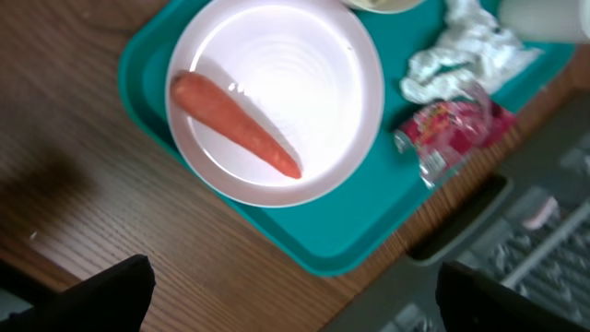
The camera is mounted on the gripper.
1. If the wrist camera were remounted upside down, on which side of the carrot would the gripper show up in its photos, right or left?
(1) right (2) left
2
2. Stitching this image onto the right end of a panorama, would the carrot sit nearer the stitch line than the far edge?
(1) no (2) yes
2
